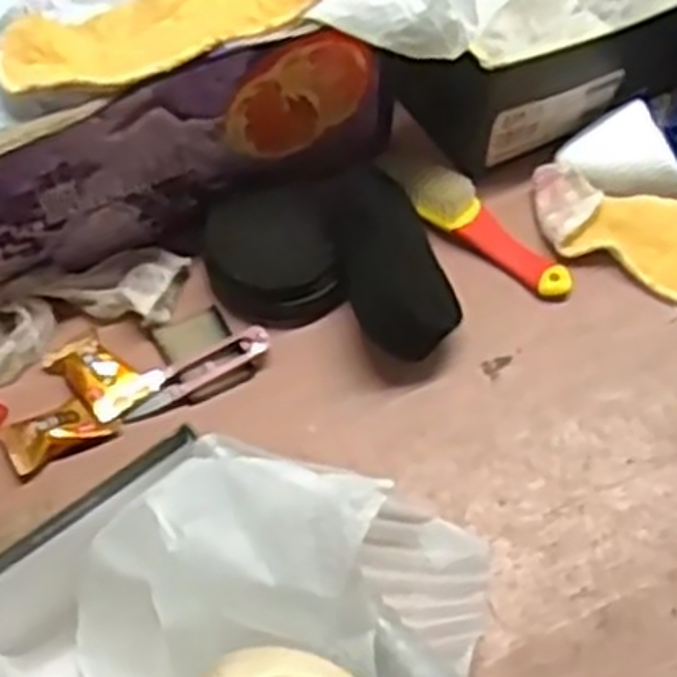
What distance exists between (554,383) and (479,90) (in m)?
0.19

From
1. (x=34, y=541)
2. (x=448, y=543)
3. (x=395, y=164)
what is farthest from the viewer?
(x=395, y=164)

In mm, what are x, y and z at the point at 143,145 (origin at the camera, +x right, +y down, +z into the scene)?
(-114, -111, 655)

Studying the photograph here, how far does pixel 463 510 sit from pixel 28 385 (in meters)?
0.28

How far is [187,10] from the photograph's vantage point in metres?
0.64

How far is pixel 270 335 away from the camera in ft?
2.26

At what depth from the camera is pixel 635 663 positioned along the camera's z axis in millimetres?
574

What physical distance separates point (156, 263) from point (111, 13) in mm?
152

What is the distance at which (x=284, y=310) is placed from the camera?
68.9 cm

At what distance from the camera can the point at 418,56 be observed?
661 millimetres

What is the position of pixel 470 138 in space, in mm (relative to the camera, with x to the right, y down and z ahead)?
(87, -130, 737)

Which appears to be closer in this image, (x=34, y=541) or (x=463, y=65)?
(x=34, y=541)

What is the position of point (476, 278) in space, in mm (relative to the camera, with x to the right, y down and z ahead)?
(88, -37, 708)

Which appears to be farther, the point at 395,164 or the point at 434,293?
the point at 395,164

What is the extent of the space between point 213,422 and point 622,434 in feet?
0.80

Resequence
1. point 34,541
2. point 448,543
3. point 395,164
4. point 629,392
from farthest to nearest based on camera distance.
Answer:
1. point 395,164
2. point 629,392
3. point 448,543
4. point 34,541

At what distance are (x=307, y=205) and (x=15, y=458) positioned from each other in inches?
9.12

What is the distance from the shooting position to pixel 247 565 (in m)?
0.46

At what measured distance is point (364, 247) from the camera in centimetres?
66.0

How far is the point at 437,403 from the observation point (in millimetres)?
668

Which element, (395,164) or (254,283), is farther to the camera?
(395,164)

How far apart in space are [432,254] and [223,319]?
0.14m

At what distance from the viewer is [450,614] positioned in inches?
23.04
